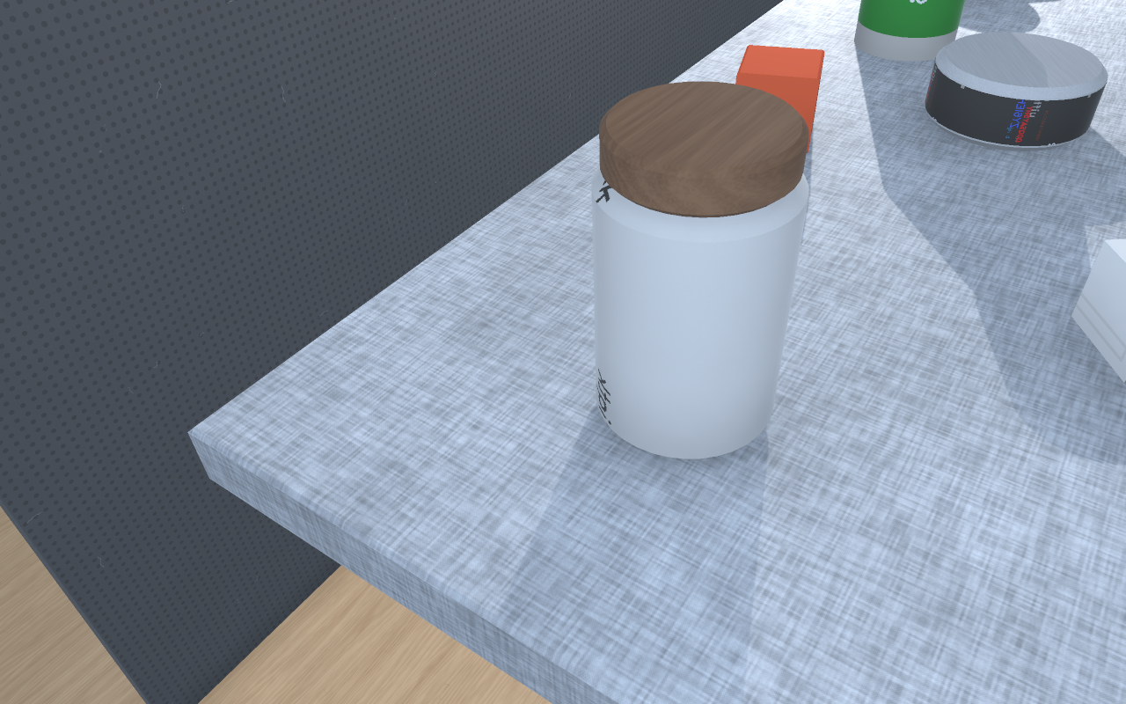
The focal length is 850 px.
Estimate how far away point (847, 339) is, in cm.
33.9
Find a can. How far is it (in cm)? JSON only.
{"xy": [1014, 91], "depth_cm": 42.9}
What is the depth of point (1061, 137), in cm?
44.1
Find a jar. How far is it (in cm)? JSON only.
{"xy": [695, 262], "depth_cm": 23.4}
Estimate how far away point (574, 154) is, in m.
0.467
